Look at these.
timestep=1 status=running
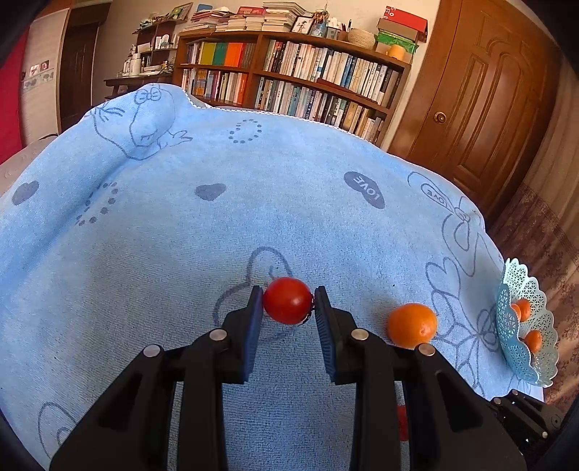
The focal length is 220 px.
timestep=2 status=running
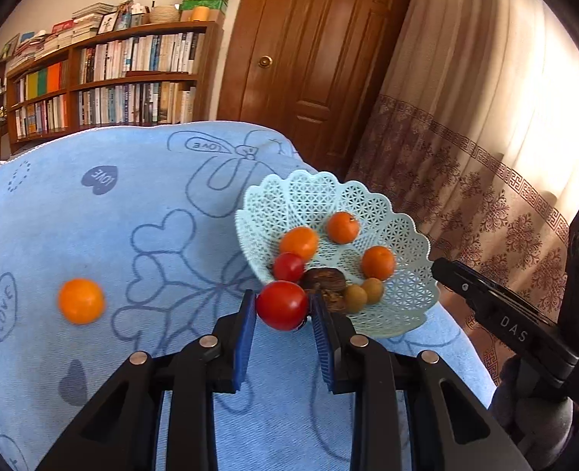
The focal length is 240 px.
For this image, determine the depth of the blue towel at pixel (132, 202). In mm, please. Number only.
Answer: 236
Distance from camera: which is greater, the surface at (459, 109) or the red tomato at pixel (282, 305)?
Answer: surface at (459, 109)
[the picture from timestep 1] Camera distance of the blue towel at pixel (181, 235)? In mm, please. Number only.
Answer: 166
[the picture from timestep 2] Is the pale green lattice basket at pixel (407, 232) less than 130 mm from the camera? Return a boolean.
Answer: False
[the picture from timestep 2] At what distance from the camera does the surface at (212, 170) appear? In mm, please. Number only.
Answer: 321
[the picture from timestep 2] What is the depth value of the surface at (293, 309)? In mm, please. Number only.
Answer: 114
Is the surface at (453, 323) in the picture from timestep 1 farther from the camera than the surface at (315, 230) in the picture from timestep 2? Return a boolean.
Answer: False
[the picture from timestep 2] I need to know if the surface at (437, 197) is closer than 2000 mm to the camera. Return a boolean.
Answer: True
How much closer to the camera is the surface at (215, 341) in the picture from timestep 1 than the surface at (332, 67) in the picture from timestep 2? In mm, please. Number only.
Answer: 930
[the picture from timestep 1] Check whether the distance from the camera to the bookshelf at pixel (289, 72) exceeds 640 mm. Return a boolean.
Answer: True
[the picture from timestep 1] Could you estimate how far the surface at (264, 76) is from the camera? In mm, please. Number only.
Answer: 1063
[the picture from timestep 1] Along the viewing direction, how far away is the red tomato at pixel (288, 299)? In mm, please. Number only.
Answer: 114
